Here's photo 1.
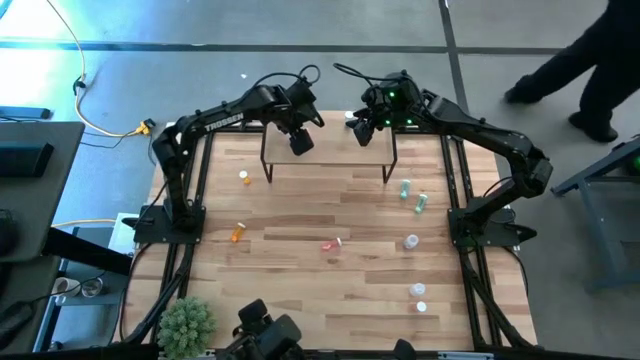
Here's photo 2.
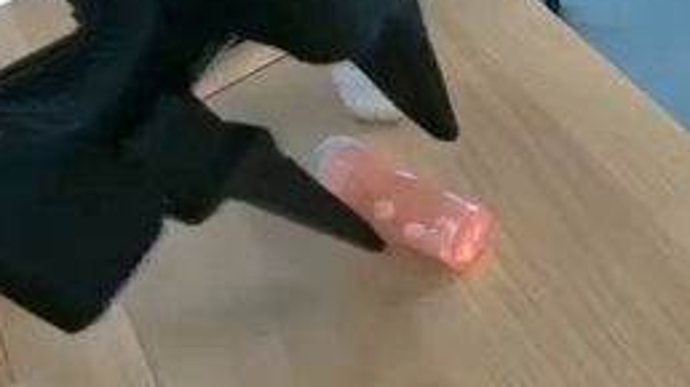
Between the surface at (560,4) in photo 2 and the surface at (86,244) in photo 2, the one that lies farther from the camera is the surface at (560,4) in photo 2.
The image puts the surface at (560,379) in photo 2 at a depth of 246 millimeters.
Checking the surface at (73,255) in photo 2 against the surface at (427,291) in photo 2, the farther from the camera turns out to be the surface at (427,291) in photo 2.
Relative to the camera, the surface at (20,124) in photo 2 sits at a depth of 230 millimeters.
